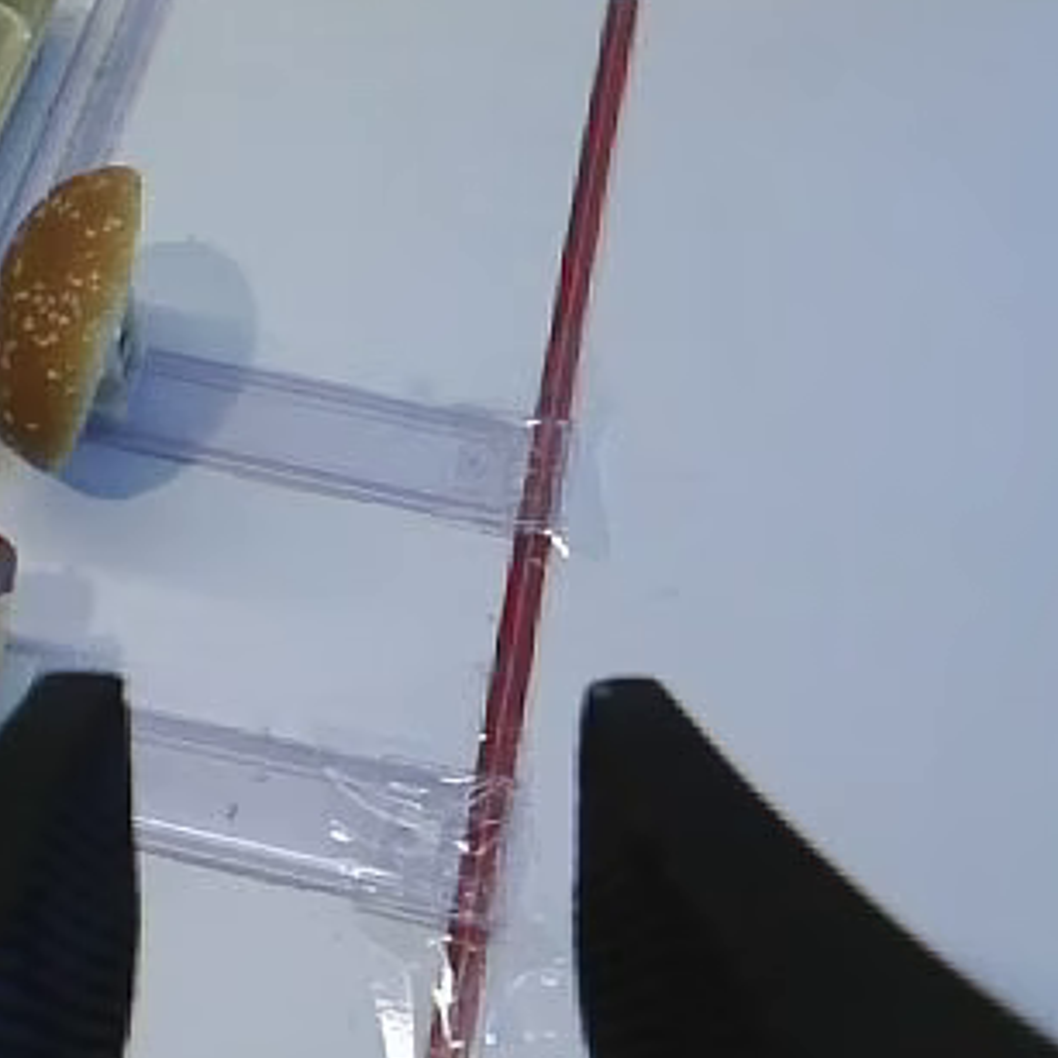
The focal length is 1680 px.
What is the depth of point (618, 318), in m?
0.537
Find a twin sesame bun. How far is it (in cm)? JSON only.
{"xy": [67, 260], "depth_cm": 43.0}
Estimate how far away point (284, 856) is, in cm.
43.4
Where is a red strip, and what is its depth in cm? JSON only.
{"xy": [453, 1049], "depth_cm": 40.9}
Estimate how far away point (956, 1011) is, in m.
0.077
